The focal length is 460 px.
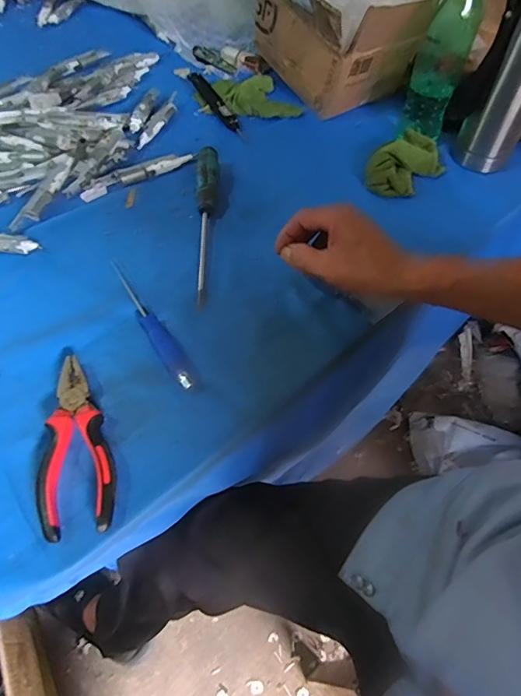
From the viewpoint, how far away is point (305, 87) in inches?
26.70

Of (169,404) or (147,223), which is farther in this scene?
(147,223)

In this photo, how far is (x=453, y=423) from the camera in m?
1.08

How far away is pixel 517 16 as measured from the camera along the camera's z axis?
498mm

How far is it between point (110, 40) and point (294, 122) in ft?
1.38

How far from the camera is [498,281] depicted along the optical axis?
1.197ft

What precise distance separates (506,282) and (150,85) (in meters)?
0.62

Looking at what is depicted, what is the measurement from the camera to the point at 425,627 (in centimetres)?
38.1

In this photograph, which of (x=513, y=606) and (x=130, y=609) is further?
(x=130, y=609)

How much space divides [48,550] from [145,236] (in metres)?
0.34

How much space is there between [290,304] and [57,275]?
0.26 m

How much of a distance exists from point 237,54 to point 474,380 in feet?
2.79

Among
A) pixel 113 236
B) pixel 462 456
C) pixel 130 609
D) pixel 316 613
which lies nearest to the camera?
pixel 316 613

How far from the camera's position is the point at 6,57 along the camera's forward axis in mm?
794

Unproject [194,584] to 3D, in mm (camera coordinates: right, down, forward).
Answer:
(-80, 283, 550)

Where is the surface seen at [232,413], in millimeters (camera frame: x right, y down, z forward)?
(-26, 62, 431)

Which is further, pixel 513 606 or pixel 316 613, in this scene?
pixel 316 613

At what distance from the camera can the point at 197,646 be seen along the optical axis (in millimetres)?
847

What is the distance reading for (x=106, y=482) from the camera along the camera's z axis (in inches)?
14.37

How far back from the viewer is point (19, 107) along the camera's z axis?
613 mm

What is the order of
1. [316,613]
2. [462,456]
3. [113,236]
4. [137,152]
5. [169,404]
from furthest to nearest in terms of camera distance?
[462,456] → [137,152] → [113,236] → [316,613] → [169,404]

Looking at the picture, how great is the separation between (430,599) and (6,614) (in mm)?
347

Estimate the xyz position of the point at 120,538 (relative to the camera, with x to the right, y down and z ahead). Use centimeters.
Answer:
(-11.5, 15.5, 37.5)
